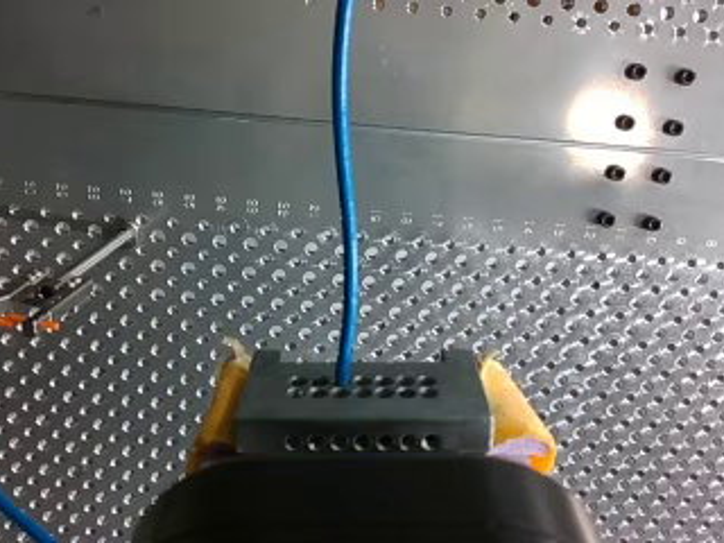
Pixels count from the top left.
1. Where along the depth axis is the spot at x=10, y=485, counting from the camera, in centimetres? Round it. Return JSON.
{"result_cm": 49}
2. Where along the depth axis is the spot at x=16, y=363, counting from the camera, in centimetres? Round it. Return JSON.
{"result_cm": 46}
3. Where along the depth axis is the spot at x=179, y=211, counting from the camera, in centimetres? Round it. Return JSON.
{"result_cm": 44}
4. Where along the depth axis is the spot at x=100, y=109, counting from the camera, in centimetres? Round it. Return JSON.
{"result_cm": 42}
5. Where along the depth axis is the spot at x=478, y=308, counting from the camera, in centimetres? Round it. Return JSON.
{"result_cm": 46}
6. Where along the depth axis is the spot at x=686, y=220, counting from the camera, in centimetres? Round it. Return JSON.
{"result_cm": 45}
